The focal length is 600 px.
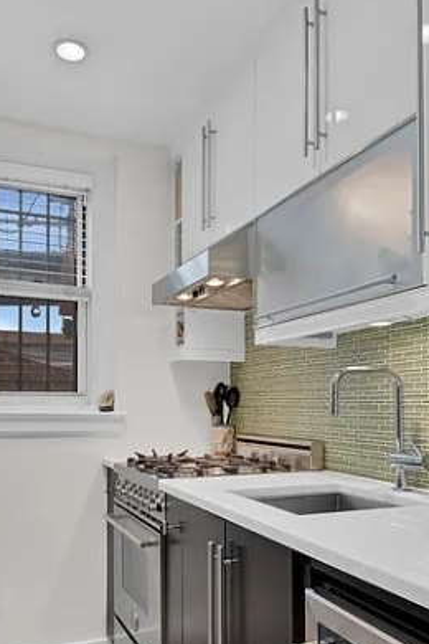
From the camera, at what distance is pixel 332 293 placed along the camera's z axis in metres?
1.71

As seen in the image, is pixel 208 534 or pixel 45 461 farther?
pixel 45 461

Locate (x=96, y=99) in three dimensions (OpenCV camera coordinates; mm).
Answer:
(-509, -932, 2712)

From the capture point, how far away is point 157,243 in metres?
3.09

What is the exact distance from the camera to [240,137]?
2331 mm

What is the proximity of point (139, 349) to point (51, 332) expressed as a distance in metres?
0.44

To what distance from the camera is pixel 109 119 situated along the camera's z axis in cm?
289

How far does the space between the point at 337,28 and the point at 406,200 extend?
608 millimetres

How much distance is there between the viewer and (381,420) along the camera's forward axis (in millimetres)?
2020

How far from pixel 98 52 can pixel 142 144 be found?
0.79 metres

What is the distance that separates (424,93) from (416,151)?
12 centimetres

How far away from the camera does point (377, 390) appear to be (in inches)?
81.3

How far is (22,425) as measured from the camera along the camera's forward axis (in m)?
2.65

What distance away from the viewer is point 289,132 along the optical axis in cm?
198

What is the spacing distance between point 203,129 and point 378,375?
1.31 metres

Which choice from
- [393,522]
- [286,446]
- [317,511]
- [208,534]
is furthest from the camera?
[286,446]

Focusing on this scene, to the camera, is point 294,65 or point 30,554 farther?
point 30,554

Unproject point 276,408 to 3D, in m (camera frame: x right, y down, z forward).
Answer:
(0.28, 0.40, 2.68)

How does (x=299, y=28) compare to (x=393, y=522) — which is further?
(x=299, y=28)

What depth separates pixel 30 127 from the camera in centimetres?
293

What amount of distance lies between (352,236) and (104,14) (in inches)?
46.8

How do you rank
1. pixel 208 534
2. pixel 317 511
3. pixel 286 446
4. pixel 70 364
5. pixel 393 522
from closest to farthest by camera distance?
pixel 393 522 → pixel 208 534 → pixel 317 511 → pixel 286 446 → pixel 70 364

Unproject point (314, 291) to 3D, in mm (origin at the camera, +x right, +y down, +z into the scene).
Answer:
(293, -80, 1810)
